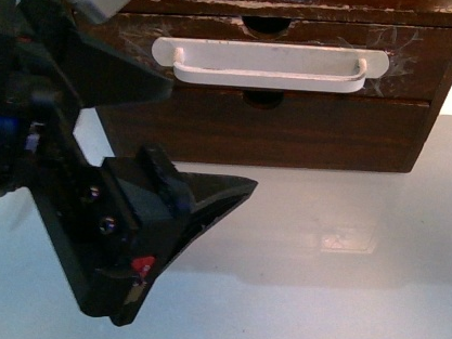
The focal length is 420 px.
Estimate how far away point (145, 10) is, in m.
0.359
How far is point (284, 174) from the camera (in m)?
0.493
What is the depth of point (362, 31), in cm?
36.1
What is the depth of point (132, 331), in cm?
39.6
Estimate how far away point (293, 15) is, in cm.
35.3
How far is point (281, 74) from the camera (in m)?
0.382
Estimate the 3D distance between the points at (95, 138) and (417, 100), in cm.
37.6
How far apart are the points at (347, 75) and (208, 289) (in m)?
0.250
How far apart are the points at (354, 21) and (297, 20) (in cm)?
4.8
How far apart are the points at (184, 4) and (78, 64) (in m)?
0.161
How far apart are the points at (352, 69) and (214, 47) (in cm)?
12.3
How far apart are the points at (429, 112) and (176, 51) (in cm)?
25.5
